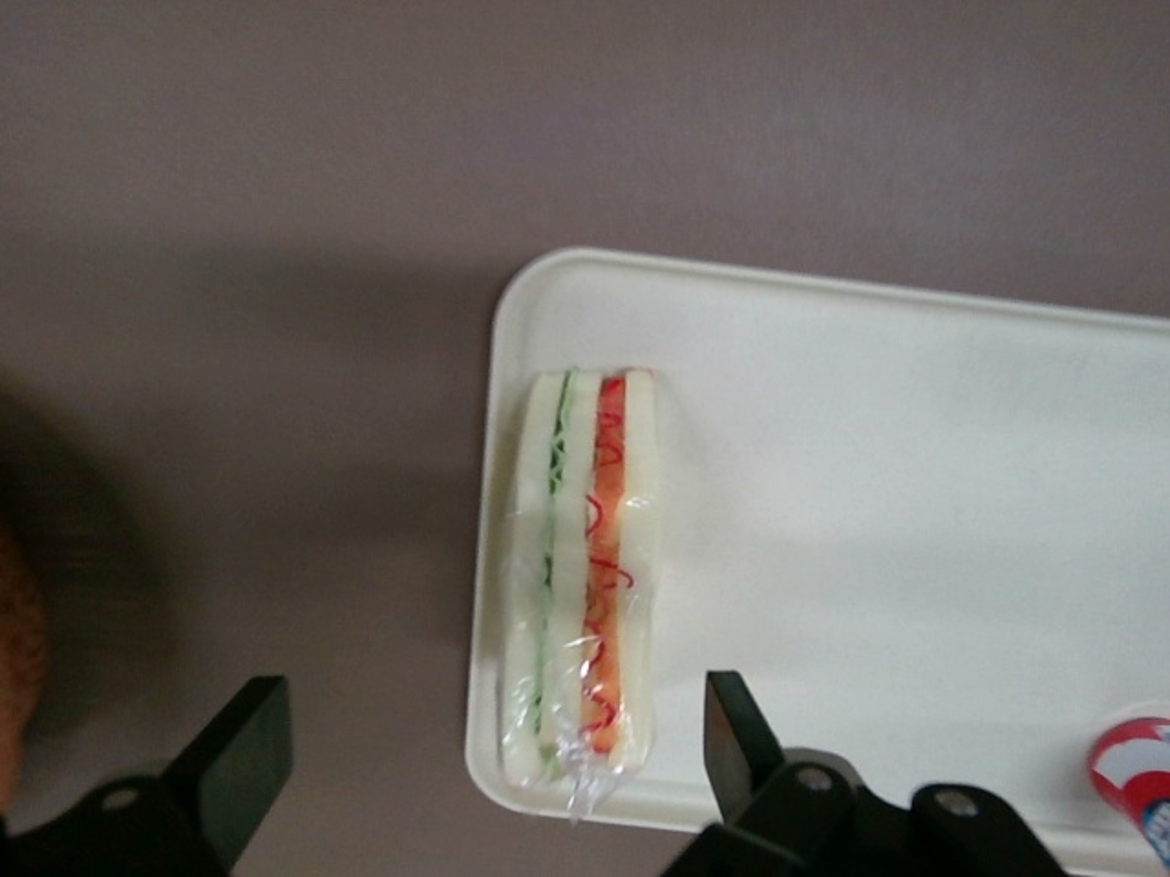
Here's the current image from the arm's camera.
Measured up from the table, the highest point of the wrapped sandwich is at 87 millimeters.
